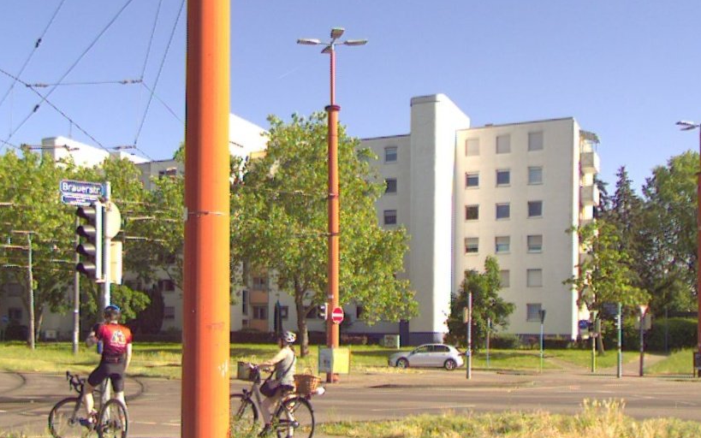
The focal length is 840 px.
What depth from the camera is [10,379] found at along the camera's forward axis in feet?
89.2

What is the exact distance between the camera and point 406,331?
7191 cm

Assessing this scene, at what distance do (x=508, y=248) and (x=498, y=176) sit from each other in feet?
28.6

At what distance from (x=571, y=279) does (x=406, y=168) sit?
1811 cm

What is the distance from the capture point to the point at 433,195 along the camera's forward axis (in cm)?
7253

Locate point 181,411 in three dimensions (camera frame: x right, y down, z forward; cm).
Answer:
(-151, 166, 732)

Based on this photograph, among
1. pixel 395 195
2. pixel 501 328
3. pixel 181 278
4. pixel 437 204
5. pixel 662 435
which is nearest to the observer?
pixel 181 278

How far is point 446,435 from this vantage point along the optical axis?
12.4m

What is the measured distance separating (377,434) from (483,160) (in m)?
64.3

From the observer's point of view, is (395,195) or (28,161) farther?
(395,195)

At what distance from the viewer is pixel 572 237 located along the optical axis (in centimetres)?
7460

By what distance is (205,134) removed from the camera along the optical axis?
7.62m

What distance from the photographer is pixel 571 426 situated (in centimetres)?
1200

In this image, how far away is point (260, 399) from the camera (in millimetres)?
11935

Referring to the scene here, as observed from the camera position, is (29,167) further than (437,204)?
No

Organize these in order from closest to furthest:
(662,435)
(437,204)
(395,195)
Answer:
1. (662,435)
2. (437,204)
3. (395,195)

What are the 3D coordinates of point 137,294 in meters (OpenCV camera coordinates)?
(-19.16, 6.46, 73.83)

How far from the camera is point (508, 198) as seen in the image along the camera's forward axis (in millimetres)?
74373

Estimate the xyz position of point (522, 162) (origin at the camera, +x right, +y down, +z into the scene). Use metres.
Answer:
(14.22, -4.39, 74.40)

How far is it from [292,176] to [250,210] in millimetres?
3408

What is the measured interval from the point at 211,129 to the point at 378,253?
48.8 metres

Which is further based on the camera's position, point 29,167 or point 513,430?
point 29,167

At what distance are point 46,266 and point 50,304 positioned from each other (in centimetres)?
334
